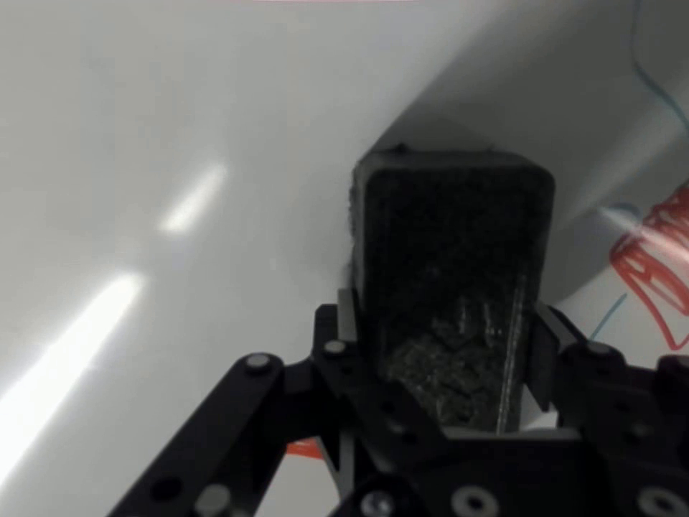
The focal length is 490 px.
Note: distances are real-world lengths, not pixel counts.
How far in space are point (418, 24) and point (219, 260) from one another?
0.311ft

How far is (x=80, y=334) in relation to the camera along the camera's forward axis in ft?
0.562

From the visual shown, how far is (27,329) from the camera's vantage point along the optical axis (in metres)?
0.169

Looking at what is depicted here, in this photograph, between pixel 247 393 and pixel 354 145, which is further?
pixel 354 145

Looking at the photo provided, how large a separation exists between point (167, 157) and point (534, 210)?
10.8 cm

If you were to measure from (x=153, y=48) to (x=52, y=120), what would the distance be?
38 mm

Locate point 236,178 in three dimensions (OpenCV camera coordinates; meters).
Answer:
(-0.034, -0.025, 0.154)

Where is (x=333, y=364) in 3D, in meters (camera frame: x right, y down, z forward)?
(-0.003, 0.025, 0.118)

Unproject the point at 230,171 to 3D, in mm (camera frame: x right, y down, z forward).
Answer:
(-36, -27, 153)

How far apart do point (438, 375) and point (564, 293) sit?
6.3 cm

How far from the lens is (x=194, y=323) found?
0.565 ft

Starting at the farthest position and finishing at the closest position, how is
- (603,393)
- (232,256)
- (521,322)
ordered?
(232,256), (521,322), (603,393)

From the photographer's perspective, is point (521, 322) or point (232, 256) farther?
point (232, 256)

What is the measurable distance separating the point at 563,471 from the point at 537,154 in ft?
0.332

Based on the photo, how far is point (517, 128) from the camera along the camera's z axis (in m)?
0.152

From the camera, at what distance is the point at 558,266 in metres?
0.170

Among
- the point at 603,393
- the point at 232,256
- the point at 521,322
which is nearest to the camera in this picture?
the point at 603,393

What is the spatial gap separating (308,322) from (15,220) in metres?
0.101

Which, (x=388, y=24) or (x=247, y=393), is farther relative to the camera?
(x=388, y=24)

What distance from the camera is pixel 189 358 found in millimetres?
177

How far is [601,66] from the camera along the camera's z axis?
14.6cm

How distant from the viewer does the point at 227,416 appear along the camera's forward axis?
0.326ft

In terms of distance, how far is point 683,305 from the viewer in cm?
17.7
